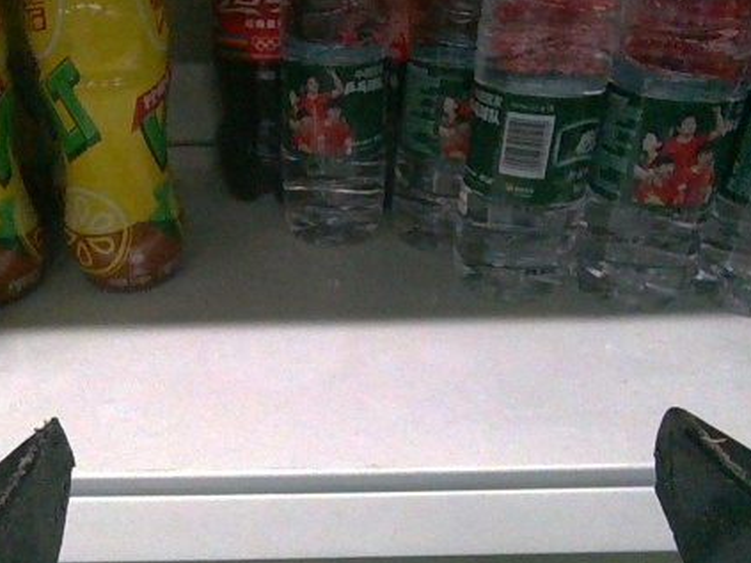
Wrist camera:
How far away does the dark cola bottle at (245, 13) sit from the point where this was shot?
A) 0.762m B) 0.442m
B
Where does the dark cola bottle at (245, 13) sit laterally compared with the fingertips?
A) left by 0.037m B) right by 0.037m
A
